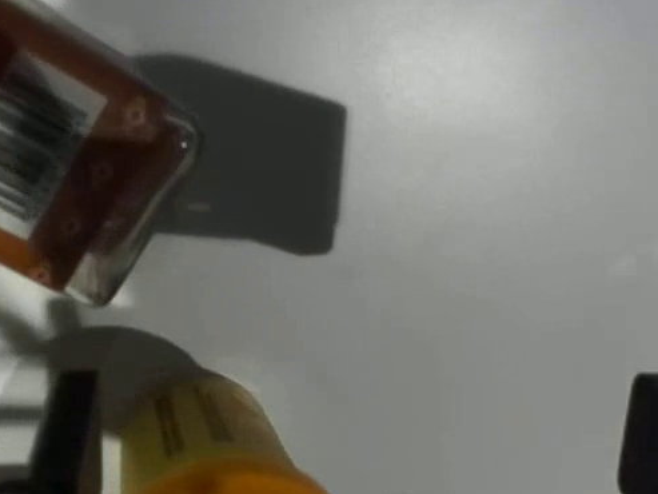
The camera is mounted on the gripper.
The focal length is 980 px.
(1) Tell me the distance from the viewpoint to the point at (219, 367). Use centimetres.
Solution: It's about 24.1 centimetres away.
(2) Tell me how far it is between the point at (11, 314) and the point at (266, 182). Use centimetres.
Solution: I get 6.7 centimetres.
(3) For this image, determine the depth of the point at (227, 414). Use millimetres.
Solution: The camera is 219 millimetres from the point at (227, 414).
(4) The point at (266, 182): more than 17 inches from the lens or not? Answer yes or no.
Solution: No.
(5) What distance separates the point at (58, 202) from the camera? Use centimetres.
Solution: 17.4 centimetres, roughly.
